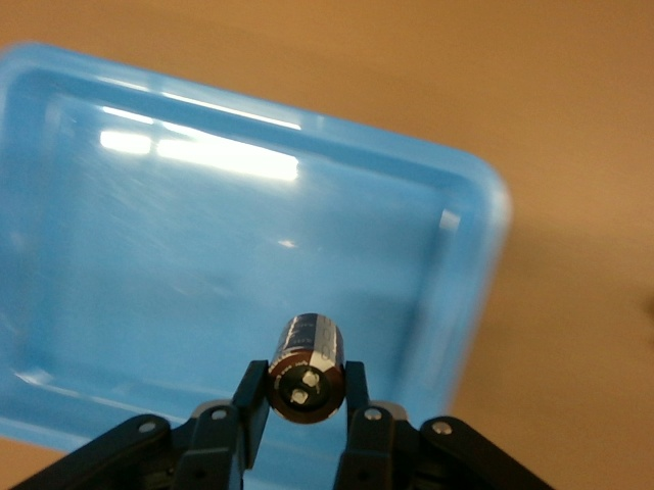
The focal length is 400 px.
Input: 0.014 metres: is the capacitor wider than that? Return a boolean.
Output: True
